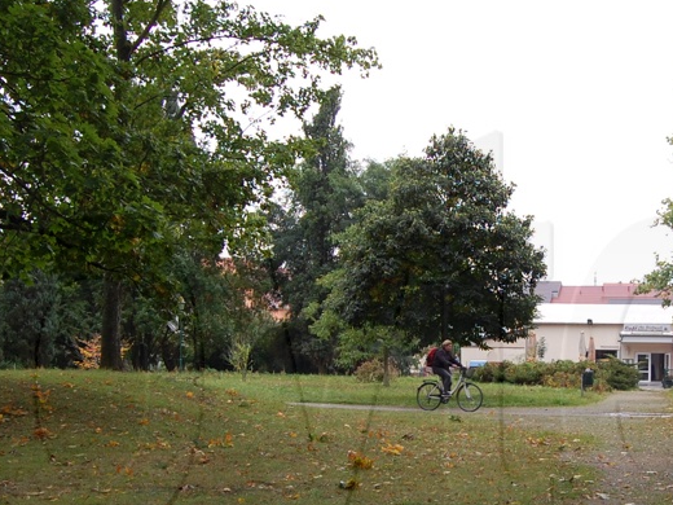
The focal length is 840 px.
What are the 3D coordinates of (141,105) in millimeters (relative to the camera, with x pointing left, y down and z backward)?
(2733, -2068, -13178)

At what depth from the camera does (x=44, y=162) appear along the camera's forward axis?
8807 mm

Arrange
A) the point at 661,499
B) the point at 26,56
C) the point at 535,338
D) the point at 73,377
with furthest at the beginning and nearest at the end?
the point at 535,338, the point at 73,377, the point at 26,56, the point at 661,499

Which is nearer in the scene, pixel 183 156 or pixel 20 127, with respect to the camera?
pixel 20 127

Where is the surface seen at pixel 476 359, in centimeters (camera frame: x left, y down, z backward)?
(-690, 525, -4040)

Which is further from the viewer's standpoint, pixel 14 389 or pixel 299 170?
pixel 299 170

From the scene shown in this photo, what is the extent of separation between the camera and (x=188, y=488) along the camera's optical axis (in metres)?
7.97

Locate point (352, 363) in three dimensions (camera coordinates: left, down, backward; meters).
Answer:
(-0.67, 4.18, -31.52)

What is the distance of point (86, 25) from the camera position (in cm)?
1429

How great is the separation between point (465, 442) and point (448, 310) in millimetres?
11126

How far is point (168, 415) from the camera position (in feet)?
39.0

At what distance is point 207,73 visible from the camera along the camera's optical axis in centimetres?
1771

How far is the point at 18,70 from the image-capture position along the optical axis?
30.3ft

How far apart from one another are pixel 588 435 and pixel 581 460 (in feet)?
8.37

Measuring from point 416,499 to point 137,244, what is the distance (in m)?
5.14

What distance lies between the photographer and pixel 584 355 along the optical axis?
44125 millimetres

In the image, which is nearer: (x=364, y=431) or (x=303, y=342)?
(x=364, y=431)

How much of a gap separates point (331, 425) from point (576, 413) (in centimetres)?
639

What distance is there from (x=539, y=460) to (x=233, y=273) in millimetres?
33107

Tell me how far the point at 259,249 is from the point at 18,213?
738 centimetres

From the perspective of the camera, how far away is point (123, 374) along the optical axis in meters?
17.4

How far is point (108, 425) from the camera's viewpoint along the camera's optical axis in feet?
35.6

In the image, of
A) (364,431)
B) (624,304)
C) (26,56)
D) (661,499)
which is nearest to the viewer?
(661,499)
